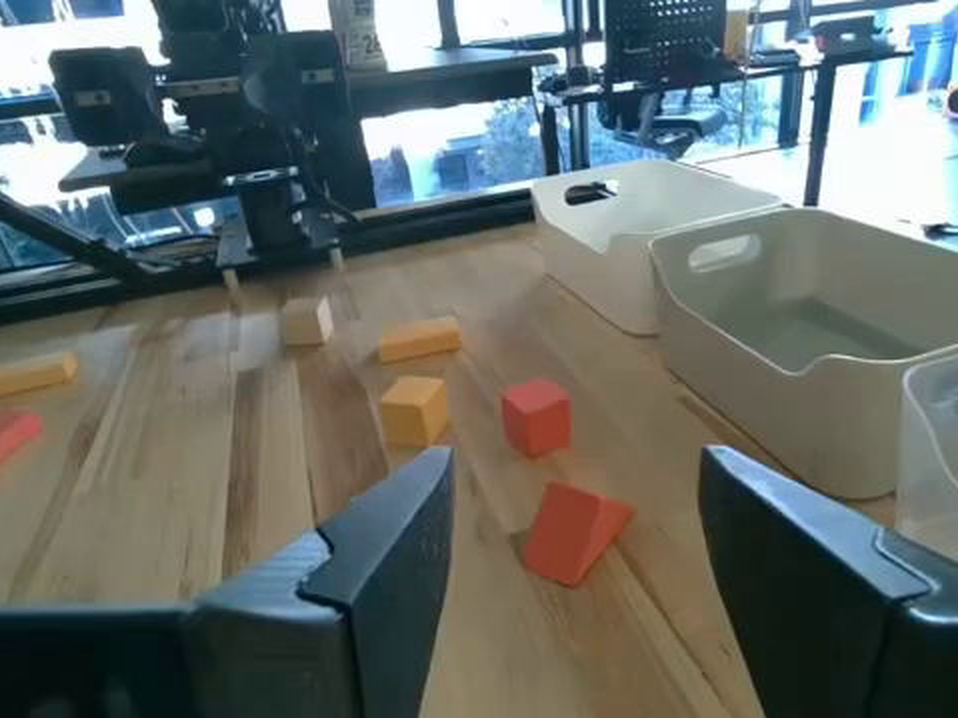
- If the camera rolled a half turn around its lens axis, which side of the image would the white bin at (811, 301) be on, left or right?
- left
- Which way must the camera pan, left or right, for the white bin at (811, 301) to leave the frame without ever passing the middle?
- left
